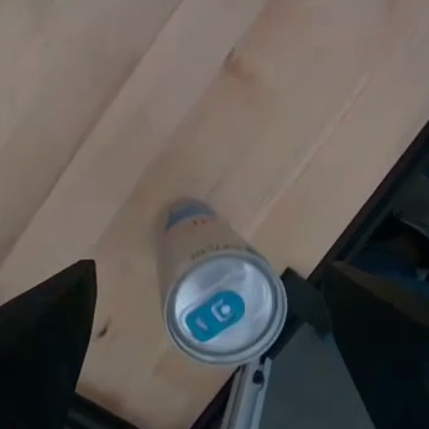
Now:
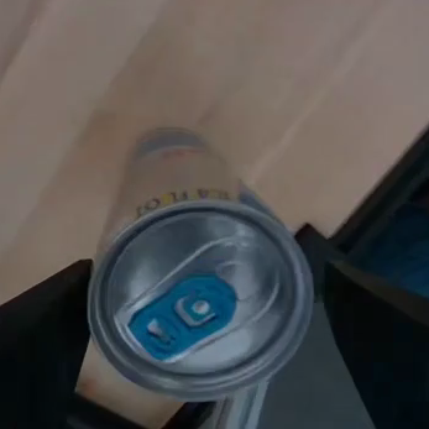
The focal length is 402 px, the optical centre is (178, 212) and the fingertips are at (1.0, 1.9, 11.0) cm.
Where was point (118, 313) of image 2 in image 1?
[180, 317]
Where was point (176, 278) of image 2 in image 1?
[212, 293]
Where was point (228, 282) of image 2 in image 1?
[240, 296]
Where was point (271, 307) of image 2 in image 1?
[263, 312]
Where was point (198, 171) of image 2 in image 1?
[216, 232]
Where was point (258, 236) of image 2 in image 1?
[256, 272]
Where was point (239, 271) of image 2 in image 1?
[245, 290]
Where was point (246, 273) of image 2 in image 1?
[249, 292]
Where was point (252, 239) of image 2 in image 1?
[253, 273]
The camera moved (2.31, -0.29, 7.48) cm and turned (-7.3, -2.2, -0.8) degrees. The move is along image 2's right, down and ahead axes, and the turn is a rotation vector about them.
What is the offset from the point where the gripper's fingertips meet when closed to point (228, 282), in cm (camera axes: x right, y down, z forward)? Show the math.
Match in image 1: (240, 296)
Lens distortion: small
Without the rotation = (240, 296) rotated by (7.3, 2.2, 0.8) degrees = (254, 245)
Disparity in y = 245 - 282 = -37 px
Pixels from centre = 245 - 212 = 33 px
Depth = (focal length * move down - pixels from centre * move ahead) / disparity = (402 * (-0.29) - 33 * 7.48) / (-37) = (-116.58 - 246.84) / (-37) = -363.42 / (-37) = 9.8 cm
Right of the camera = (x - centre x) * depth / focal length = (228 - 178) * 9.8 / 402 = 1.2 cm
Down from the camera = (y - centre y) * depth / focal length = (282 - 212) * 9.8 / 402 = 1.7 cm
Offset = (right, down, depth) - fingertips = (1.2, 1.7, 9.8) - (1.0, 1.9, 11.0) = (0.2, -0.2, -1.2) cm
Would closing now pinch that exact spot? yes
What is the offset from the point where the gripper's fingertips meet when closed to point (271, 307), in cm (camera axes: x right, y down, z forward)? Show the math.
Match in image 1: (263, 312)
Lens distortion: small
Without the rotation = (263, 312) rotated by (7.3, 2.2, 0.8) degrees = (276, 261)
Disparity in y = 261 - 307 = -46 px
Pixels from centre = 261 - 212 = 49 px
Depth = (focal length * move down - pixels from centre * move ahead) / disparity = (402 * (-0.29) - 49 * 7.48) / (-46) = (-116.58 - 366.52) / (-46) = -483.1 / (-46) = 10.5 cm
Right of the camera = (x - centre x) * depth / focal length = (271 - 178) * 10.5 / 402 = 2.4 cm
Down from the camera = (y - centre y) * depth / focal length = (307 - 212) * 10.5 / 402 = 2.5 cm
Offset = (right, down, depth) - fingertips = (2.4, 2.5, 10.5) - (1.0, 1.9, 11.0) = (1.4, 0.6, -0.5) cm
Would closing now pinch that exact spot? yes
